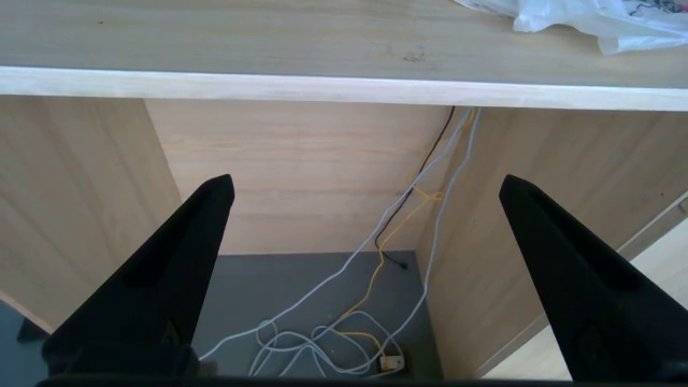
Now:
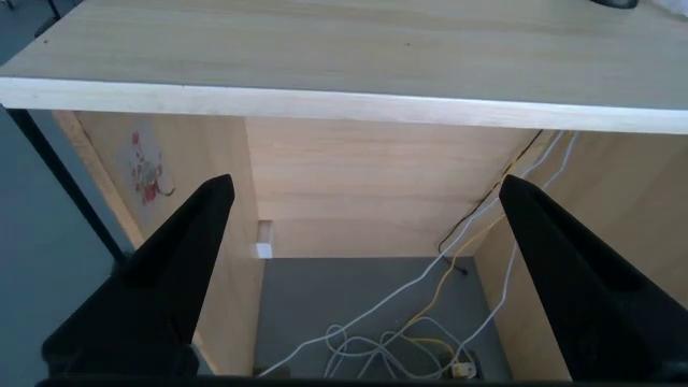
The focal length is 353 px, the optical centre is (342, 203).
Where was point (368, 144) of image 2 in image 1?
[277, 138]
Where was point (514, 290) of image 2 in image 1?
[440, 282]
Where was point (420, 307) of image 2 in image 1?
[354, 302]
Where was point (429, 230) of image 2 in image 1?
[362, 224]
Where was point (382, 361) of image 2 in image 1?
[310, 355]
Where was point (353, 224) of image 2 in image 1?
[283, 219]
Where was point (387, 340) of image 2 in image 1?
[318, 334]
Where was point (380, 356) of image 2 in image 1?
[308, 350]
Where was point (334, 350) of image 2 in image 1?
[263, 345]
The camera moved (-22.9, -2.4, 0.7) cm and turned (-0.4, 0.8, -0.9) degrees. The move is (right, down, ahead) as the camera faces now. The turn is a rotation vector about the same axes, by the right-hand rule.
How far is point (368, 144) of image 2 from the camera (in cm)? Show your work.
In image 1: (277, 138)
Lens distortion: small
Corrected for the turn = (277, 138) rotated by (0.4, -0.8, 0.9) degrees = (273, 134)
Shift in x = 273 − 368 = -95 px
Pixels from centre = 273 − 342 = -69 px
Depth = (focal length × move right − pixels from centre × move ahead) ÷ shift = (353 × (-22.9) − (-69) × 0.7) ÷ (-95) = (-8083.7 − (-48.3)) ÷ (-95) = -8035.4 ÷ (-95) = 84.6 cm
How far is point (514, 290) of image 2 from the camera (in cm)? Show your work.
In image 1: (440, 282)
Lens distortion: small
Corrected for the turn = (440, 282) rotated by (0.4, -0.8, 0.9) degrees = (433, 281)
Shift in x = 433 − 514 = -81 px
Pixels from centre = 433 − 342 = 91 px
Depth = (focal length × move right − pixels from centre × move ahead) ÷ shift = (353 × (-22.9) − 91 × 0.7) ÷ (-81) = (-8083.7 − 63.7) ÷ (-81) = -8147.4 ÷ (-81) = 100.6 cm
